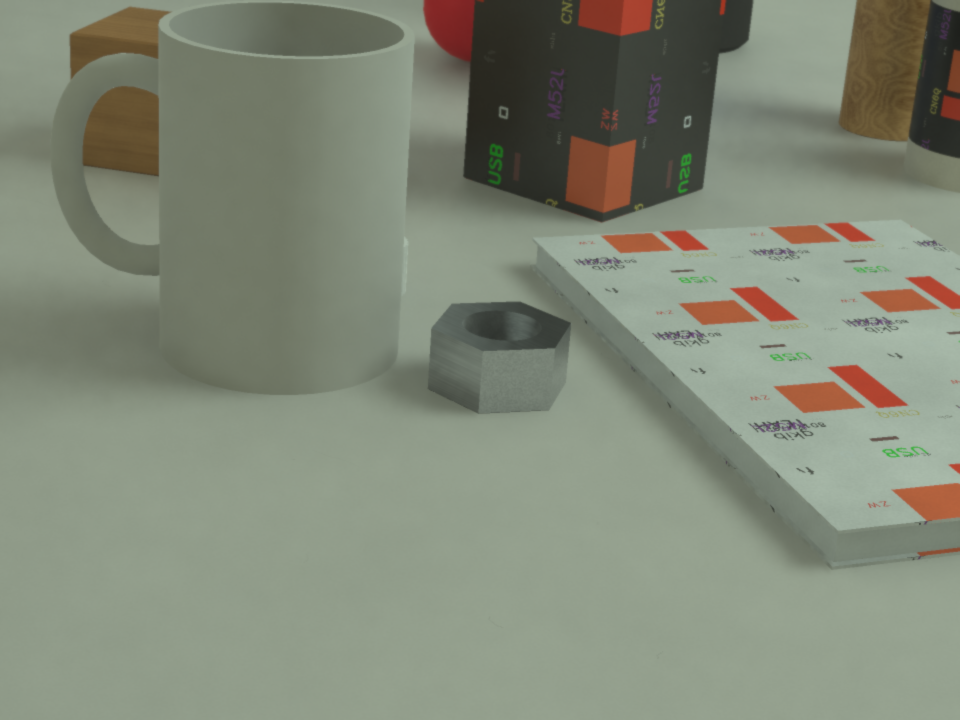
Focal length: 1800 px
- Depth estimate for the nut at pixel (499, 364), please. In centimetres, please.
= 53.4
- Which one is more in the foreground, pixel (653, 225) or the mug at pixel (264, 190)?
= mug at pixel (264, 190)
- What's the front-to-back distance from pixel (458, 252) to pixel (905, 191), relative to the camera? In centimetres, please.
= 11.0
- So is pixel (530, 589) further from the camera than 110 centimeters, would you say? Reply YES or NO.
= NO.
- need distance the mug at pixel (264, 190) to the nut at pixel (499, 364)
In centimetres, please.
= 8.6
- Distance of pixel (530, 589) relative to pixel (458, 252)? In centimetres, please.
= 24.5
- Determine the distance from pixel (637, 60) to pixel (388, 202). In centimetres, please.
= 19.3
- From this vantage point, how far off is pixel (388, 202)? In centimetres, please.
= 53.8
